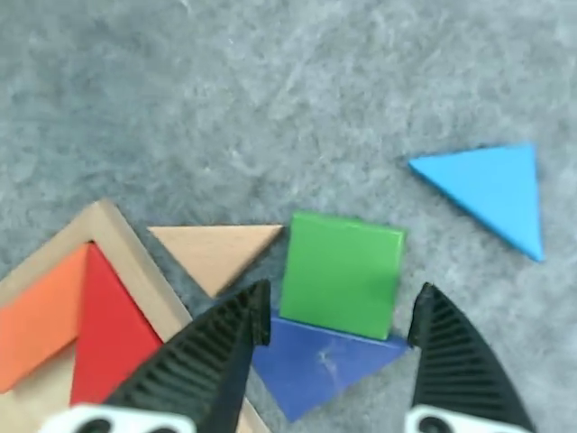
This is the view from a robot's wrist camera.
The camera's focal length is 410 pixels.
Would the right arm have the shorter reach to the light blue triangle near x=491, y=180, if arms stood at the photo's left and right edges? -> yes
Is it untrue that the dark blue triangle near x=309, y=363 is not right of the tan triangle near x=215, y=253? -> yes
In photo terms, if a rope tied to the light blue triangle near x=491, y=180 is pulled leftwards, does the light blue triangle near x=491, y=180 move away from the centre or toward the centre? -> toward the centre
If a cover slid in from the right edge of the image, would the tan triangle near x=215, y=253 be hidden after or before the smooth green square block near x=343, y=262? -> after
After applying np.flipud to the image, which would appear lower, the tan triangle near x=215, y=253 or the light blue triangle near x=491, y=180? -> the light blue triangle
